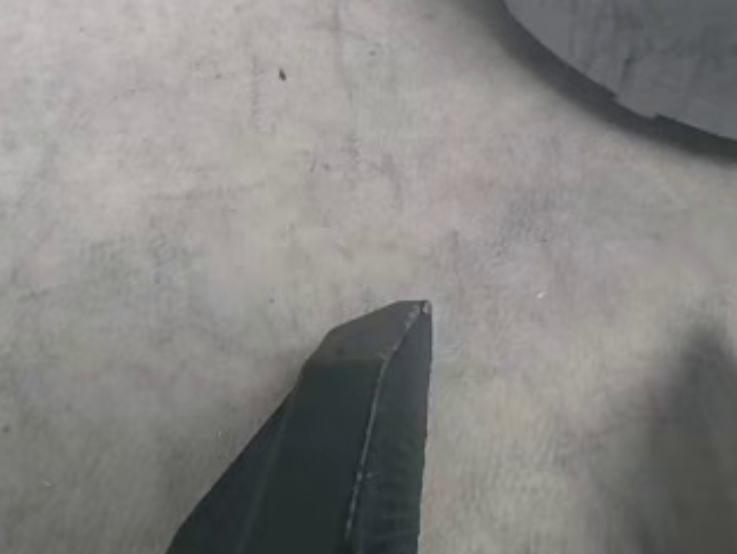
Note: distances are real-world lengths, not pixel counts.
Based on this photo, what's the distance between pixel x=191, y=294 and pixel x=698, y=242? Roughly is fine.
6 cm
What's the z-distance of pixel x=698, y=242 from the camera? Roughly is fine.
11 cm
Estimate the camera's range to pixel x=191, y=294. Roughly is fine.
10 cm
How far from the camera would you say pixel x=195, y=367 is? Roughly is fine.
10 cm
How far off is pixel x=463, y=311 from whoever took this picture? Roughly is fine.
10 cm
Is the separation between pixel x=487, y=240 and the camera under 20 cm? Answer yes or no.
yes
